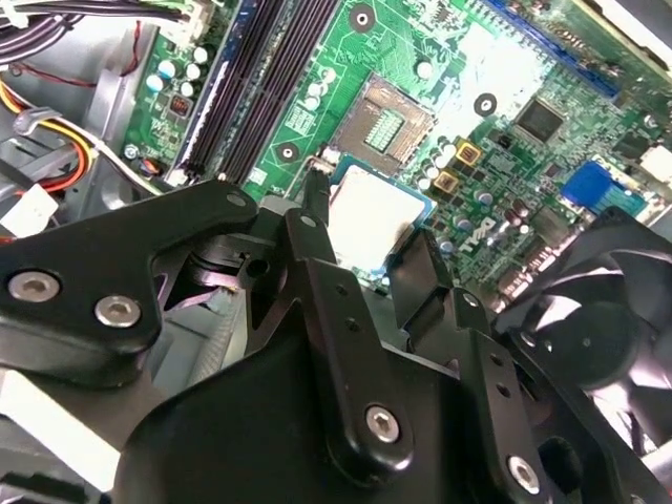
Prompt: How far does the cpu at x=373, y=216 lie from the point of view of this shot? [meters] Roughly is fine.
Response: 0.15 meters

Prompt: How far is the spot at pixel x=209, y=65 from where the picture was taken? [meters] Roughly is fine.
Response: 0.20 meters

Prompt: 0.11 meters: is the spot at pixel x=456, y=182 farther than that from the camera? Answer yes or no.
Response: yes

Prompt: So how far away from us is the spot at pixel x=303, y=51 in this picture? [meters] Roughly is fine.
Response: 0.20 meters

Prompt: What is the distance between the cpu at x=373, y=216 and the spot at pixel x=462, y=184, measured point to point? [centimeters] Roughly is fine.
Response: 11 centimeters

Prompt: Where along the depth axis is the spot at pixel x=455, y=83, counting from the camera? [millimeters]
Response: 208 millimeters

